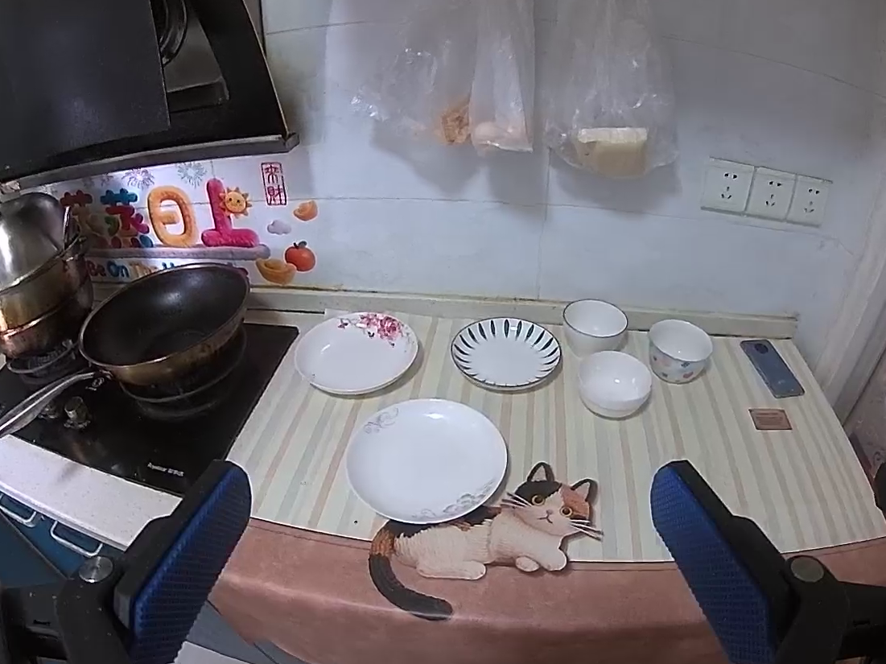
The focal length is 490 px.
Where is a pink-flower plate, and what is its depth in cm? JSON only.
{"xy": [355, 353], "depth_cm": 83.5}
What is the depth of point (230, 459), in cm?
64.0
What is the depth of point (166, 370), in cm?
61.7
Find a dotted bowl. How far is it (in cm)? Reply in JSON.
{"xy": [681, 351], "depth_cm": 77.5}
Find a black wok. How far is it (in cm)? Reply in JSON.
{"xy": [164, 325], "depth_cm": 76.9}
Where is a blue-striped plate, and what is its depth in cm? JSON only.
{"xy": [506, 353], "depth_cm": 83.1}
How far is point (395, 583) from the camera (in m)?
0.498
